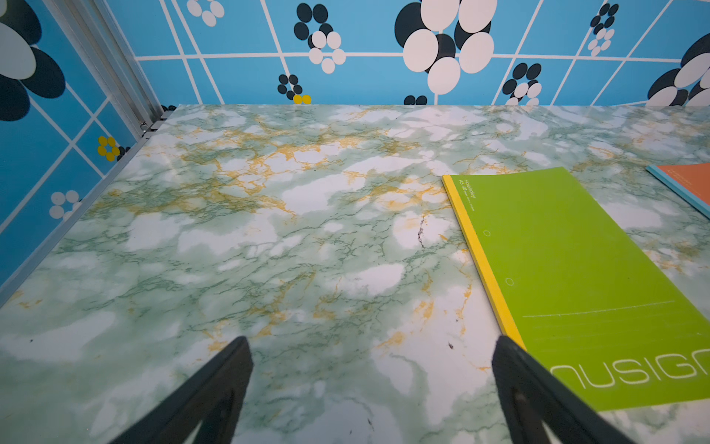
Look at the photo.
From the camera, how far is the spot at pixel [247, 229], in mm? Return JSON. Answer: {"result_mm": 237}
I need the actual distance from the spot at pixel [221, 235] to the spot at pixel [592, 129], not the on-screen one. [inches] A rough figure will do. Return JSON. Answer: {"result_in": 22}
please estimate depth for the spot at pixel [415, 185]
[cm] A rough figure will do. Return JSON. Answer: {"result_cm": 29}
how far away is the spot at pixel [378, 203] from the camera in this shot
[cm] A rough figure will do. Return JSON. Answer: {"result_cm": 27}
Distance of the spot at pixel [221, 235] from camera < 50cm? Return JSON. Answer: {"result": true}
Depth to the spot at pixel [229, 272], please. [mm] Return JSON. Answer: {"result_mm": 206}
